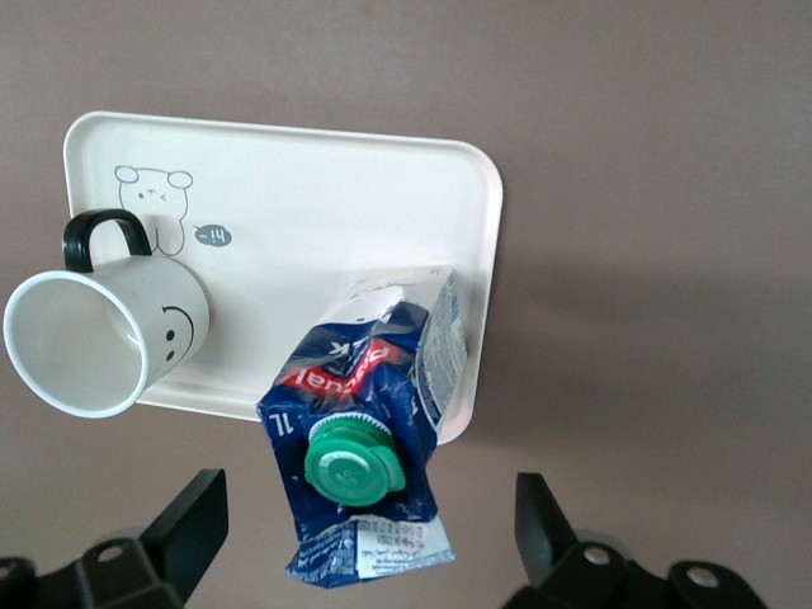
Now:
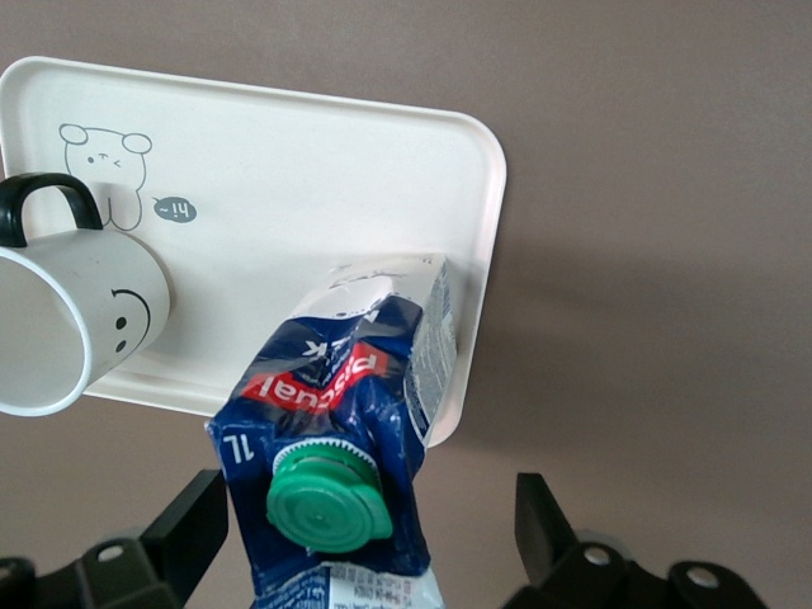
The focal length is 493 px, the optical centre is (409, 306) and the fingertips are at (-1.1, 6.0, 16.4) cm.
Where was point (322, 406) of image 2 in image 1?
[346, 391]
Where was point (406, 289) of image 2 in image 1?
[415, 296]
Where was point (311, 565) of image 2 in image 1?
[342, 519]
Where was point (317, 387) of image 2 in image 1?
[342, 377]
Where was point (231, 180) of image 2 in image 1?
[261, 208]
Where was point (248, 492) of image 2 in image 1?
[289, 458]
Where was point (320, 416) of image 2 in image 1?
[345, 398]
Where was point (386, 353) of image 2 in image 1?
[397, 346]
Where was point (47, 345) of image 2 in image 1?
[107, 356]
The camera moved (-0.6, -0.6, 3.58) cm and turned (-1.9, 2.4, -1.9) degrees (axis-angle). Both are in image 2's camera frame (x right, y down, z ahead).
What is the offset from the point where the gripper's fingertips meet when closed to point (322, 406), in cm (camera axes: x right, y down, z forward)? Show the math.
In image 1: (346, 391)
Lens distortion: small
With the camera's turn undone = (346, 391) rotated by (1.9, -2.4, 1.9) degrees = (323, 372)
Disparity in y = 372 - 406 = -34 px
Pixels from centre = 372 - 306 = 66 px
Depth = (focal length * move down - pixels from centre * move ahead) / disparity = (493 * (-0.6) - 66 * 3.58) / (-34) = (-295.8 - 236.28) / (-34) = -532.08 / (-34) = 15.6 cm
Right of the camera = (x - centre x) * depth / focal length = (322 - 409) * 15.6 / 493 = -2.8 cm
Down from the camera = (y - centre y) * depth / focal length = (406 - 306) * 15.6 / 493 = 3.2 cm
From the fingertips = (right, down, depth) - fingertips = (-2.8, 3.2, 15.6) - (-1.1, 6.0, 16.4) = (-1.7, -2.8, -0.8) cm
If I closed now, would that point be between the fingertips? no
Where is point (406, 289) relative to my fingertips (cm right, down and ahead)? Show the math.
In image 1: (415, 296)
Lens distortion: small
With the camera's turn undone = (415, 296) rotated by (1.9, -2.4, 1.9) degrees = (395, 279)
Disparity in x = 395 - 406 = -11 px
Pixels from centre = 395 - 409 = -14 px
Depth = (focal length * move right - pixels from centre * move ahead) / disparity = (493 * (-0.6) - (-14) * 3.58) / (-11) = (-295.8 - (-50.12)) / (-11) = -245.68 / (-11) = 22.3 cm
Right of the camera = (x - centre x) * depth / focal length = (406 - 409) * 22.3 / 493 = -0.1 cm
Down from the camera = (y - centre y) * depth / focal length = (289 - 306) * 22.3 / 493 = -0.8 cm
From the fingertips = (right, down, depth) - fingertips = (-0.1, -0.8, 22.3) - (-1.1, 6.0, 16.4) = (1.0, -6.8, 5.9) cm
If I closed now, would that point be between the fingertips? no
